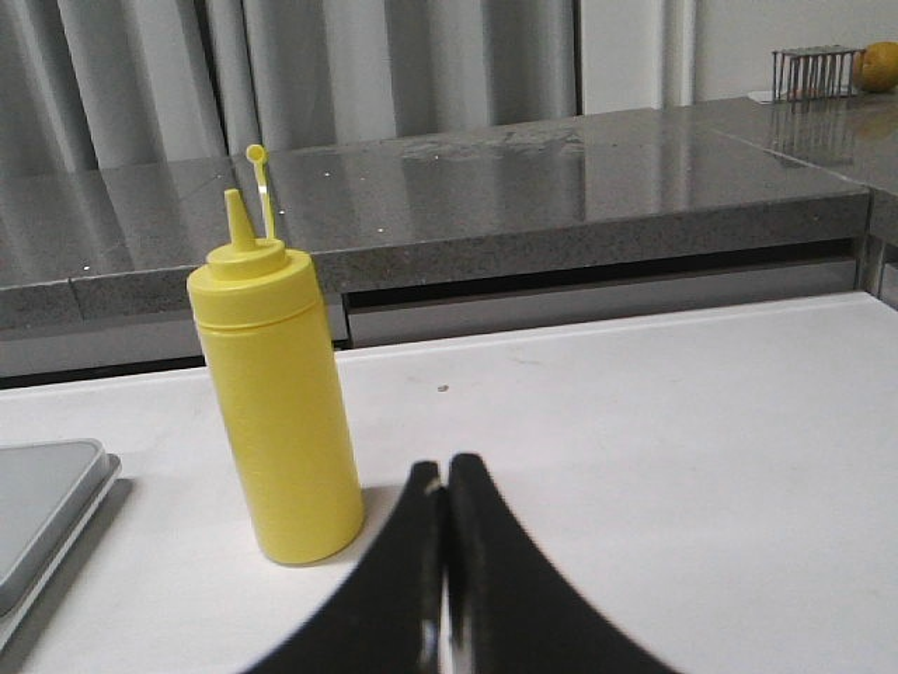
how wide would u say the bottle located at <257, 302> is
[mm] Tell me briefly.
Measured across, the bottle located at <257, 302> comes to 58 millimetres.
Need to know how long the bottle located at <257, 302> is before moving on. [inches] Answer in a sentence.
In the real world, the longest dimension of the bottle located at <257, 302> is about 7.8 inches.
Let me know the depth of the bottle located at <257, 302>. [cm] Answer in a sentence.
Along the camera's viewing axis, the bottle located at <257, 302> is 31.4 centimetres out.
